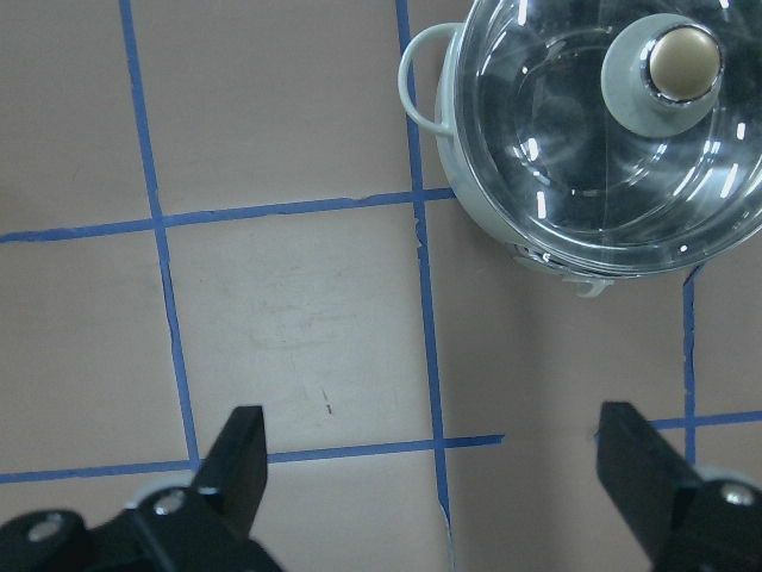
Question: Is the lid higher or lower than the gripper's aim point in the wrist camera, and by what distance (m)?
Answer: up 0.10m

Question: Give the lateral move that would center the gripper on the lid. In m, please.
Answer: right 0.13m

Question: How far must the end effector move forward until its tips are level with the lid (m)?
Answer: about 0.33m

